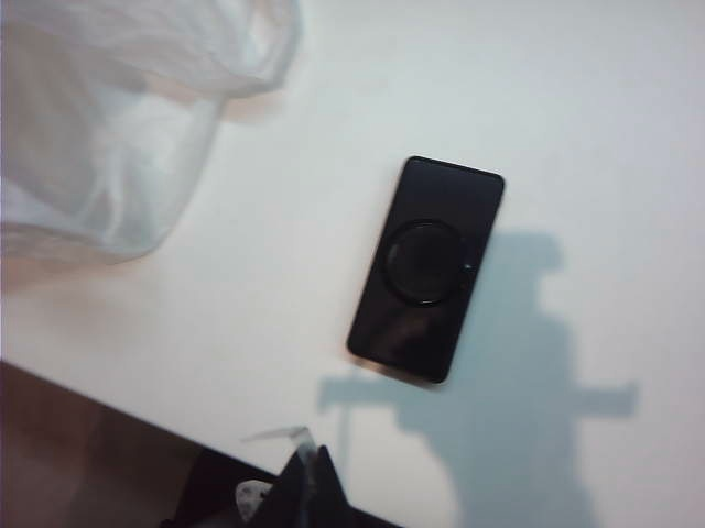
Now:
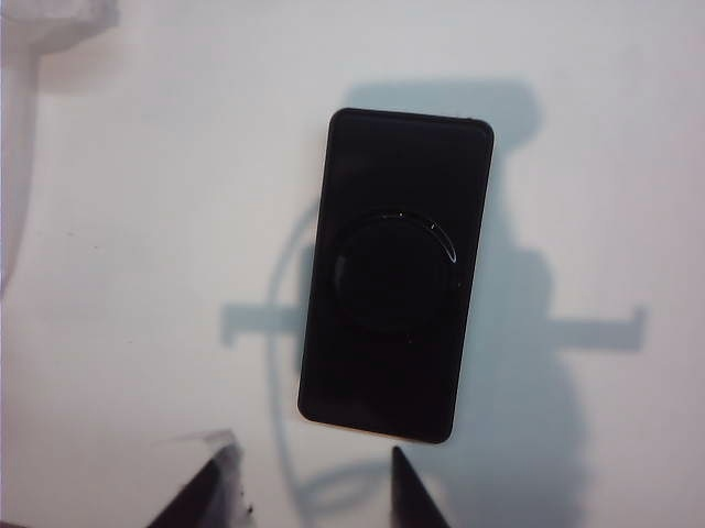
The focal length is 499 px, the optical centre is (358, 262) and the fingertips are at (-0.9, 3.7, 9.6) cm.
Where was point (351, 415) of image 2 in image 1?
[380, 352]
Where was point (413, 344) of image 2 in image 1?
[430, 308]
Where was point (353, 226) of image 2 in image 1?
[407, 226]
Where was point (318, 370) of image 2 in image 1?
[365, 318]
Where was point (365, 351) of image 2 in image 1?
[398, 309]
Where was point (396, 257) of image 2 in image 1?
[431, 249]
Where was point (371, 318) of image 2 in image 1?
[408, 286]
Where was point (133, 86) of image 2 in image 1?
[284, 125]
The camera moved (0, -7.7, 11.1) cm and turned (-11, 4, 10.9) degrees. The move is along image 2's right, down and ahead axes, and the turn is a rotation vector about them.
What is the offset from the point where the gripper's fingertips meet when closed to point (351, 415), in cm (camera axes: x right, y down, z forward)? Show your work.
Same point in image 1: (380, 352)
Lens distortion: small
Corrected for the turn = (380, 352) rotated by (11, -4, -10.9) degrees = (353, 253)
Disparity in y = 253 - 415 = -162 px
Pixels from centre = 253 - 262 = -9 px
Depth = (focal length × move down - pixels from centre × move ahead) / disparity = (499 × (-7.7) - (-9) × 11.1) / (-162) = (-3842.3 - (-99.9)) / (-162) = -3742.4 / (-162) = 23.1 cm
Right of the camera = (x - centre x) × depth / focal length = (351 - 358) × 23.1 / 499 = -0.3 cm
Down from the camera = (y - centre y) × depth / focal length = (415 - 262) × 23.1 / 499 = 7.1 cm
From the fingertips = (right, down, depth) - fingertips = (-0.3, 7.1, 23.1) - (-0.9, 3.7, 9.6) = (0.6, 3.4, 13.5) cm
Is that point where the fingertips would close? no
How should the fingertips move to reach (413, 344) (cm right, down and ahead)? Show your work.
Same point in image 1: (430, 308)
Lens distortion: small
Corrected for the turn = (430, 308) rotated by (11, -4, -10.9) degrees = (393, 201)
Disparity in y = 201 - 344 = -143 px
Pixels from centre = 201 - 262 = -61 px
Depth = (focal length × move down - pixels from centre × move ahead) / disparity = (499 × (-7.7) - (-61) × 11.1) / (-143) = (-3842.3 - (-677.1)) / (-143) = -3165.2 / (-143) = 22.1 cm
Right of the camera = (x - centre x) × depth / focal length = (413 - 358) × 22.1 / 499 = 2.4 cm
Down from the camera = (y - centre y) × depth / focal length = (344 - 262) × 22.1 / 499 = 3.6 cm
From the fingertips = (right, down, depth) - fingertips = (2.4, 3.6, 22.1) - (-0.9, 3.7, 9.6) = (3.3, -0.1, 12.5) cm
Is that point where the fingertips would close? no
